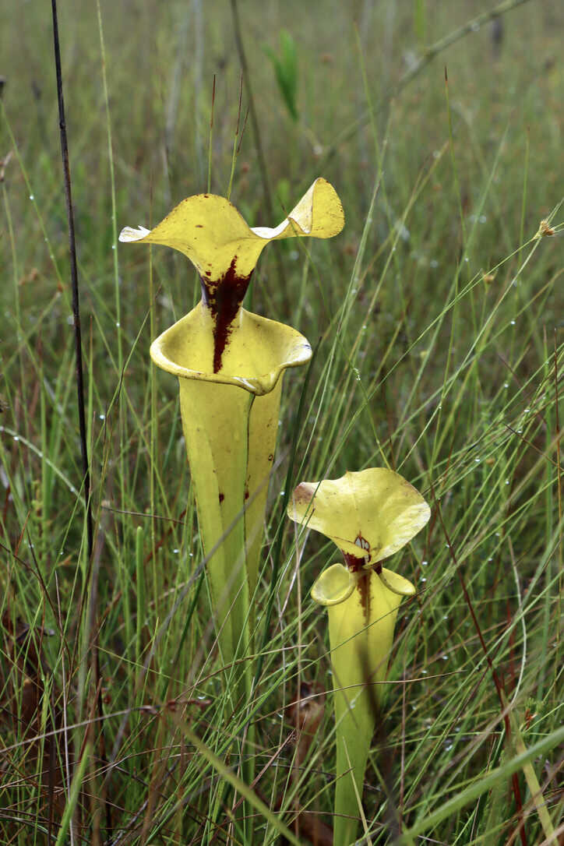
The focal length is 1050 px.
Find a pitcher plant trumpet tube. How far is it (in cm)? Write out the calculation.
Position in the image: (230, 385)
Edges: (227, 662), (234, 209)
Span in pixels = √((234 - 227)² + (662 - 209)²) = 453 px
Physical span ≈ 38.0 cm
Depth = focal length × physical span / span in pixels = 1050 × 38.0 / 453 = 88.1 cm
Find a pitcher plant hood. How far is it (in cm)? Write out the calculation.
Position in the image: (234, 247)
Edges: (121, 240), (339, 202)
Span in pixels = √((339 - 121)² + (240 - 202)²) = 221 px
Physical span ≈ 17.5 cm
Depth = focal length × physical span / span in pixels = 1050 × 17.5 / 221 = 83.1 cm
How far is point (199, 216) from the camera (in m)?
0.814
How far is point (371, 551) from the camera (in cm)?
90.2
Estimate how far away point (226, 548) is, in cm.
90.9
